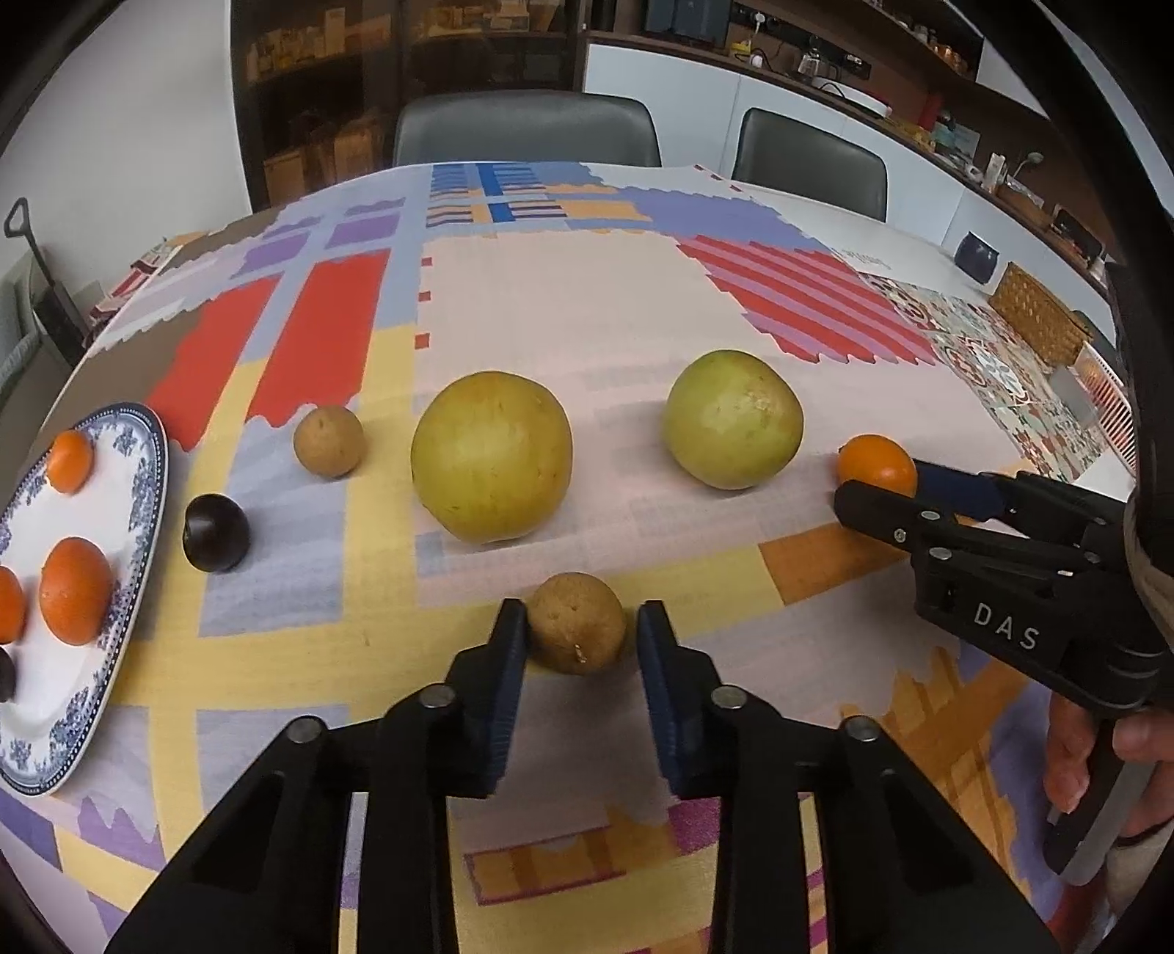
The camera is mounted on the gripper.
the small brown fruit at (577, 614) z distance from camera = 108 millimeters.
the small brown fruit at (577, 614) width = 24 millimeters.
